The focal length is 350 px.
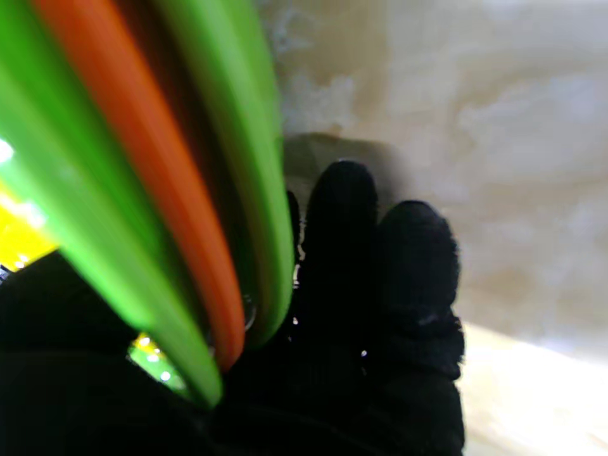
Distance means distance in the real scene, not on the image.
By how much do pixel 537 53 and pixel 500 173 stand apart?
25mm

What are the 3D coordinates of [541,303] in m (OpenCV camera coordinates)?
(0.062, 0.020, 0.101)

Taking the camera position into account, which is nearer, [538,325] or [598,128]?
[598,128]

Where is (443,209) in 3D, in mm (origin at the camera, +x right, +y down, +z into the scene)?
(37, -5, 100)

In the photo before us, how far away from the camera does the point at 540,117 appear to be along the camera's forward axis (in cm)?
7.5

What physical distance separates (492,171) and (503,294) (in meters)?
0.040

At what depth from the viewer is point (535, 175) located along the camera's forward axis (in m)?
0.082

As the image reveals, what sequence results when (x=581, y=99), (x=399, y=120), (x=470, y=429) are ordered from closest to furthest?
1. (x=581, y=99)
2. (x=399, y=120)
3. (x=470, y=429)

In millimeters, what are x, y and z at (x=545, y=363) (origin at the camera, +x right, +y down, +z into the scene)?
(71, 40, 114)

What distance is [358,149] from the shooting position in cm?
10.2

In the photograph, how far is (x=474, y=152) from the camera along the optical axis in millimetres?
86

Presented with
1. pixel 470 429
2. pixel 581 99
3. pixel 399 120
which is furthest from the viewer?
pixel 470 429

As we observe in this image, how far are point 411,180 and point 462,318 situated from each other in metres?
0.053

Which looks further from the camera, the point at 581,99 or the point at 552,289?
the point at 552,289

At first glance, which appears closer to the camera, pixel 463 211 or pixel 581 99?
pixel 581 99

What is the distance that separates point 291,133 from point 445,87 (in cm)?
4.7

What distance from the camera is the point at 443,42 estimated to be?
0.075m

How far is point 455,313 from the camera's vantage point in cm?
12.1

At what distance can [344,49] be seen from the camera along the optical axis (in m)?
0.086

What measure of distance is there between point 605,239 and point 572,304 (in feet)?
0.071

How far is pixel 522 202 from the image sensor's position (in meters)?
0.087

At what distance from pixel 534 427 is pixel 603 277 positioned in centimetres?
7.8

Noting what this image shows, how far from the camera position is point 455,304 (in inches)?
4.70
